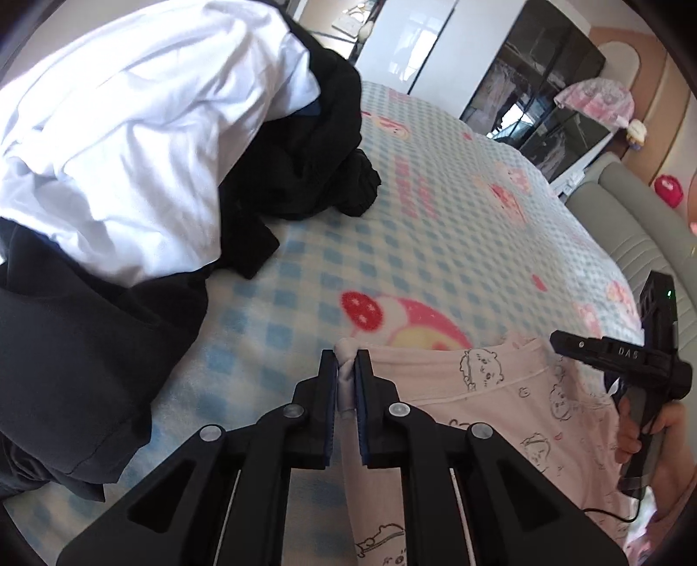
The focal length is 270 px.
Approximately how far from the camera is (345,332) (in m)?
0.17

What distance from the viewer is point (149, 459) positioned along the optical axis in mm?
81

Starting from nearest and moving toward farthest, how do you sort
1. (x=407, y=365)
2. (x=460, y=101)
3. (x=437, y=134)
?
(x=407, y=365) → (x=437, y=134) → (x=460, y=101)

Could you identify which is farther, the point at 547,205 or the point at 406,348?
the point at 547,205

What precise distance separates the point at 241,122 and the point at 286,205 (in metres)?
0.09

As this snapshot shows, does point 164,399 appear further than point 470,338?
No

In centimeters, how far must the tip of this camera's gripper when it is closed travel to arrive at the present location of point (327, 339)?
3.3

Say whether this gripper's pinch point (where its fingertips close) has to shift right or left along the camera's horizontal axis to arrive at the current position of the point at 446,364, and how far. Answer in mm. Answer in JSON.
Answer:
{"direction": "right", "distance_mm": 72}

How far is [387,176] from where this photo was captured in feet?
1.21

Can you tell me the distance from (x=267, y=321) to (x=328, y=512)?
11.4 cm

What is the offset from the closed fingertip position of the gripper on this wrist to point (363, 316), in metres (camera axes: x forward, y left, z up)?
(0.052, -0.015, 0.016)

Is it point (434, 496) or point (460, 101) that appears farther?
point (460, 101)

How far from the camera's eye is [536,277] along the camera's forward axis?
14.42 inches

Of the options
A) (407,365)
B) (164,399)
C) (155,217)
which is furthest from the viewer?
(407,365)

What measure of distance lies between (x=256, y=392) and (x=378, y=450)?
0.277 feet

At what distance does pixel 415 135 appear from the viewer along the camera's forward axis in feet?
1.85

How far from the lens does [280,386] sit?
13.5 cm

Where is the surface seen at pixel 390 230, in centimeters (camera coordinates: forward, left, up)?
(27.5, -5.2, 6.1)

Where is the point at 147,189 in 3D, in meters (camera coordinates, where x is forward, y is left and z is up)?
(0.077, 0.073, 0.038)

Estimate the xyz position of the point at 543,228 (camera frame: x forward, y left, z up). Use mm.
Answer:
(583, -562, 168)

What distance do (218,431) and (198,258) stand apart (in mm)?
68

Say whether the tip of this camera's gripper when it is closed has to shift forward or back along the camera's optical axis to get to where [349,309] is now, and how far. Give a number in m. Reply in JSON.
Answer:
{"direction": "forward", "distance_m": 0.052}

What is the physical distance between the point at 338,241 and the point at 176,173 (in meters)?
0.16

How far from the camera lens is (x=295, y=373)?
0.14m

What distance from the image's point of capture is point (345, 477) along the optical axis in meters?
0.11

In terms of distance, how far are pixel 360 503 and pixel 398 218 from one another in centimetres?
28.1

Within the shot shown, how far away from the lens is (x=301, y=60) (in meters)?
0.13
